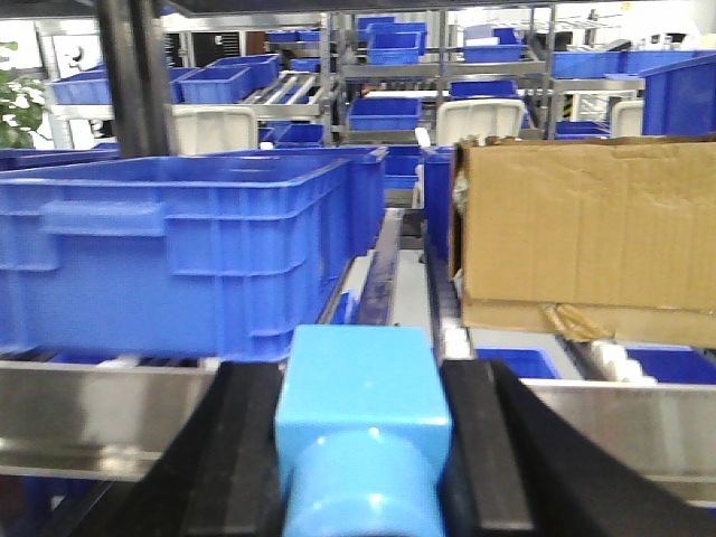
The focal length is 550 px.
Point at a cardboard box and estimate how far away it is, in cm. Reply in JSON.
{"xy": [583, 239], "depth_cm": 51.7}
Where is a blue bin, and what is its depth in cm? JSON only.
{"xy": [679, 95], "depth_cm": 96.3}
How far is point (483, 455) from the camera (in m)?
0.08
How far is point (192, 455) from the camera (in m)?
0.08
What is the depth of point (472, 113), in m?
2.43
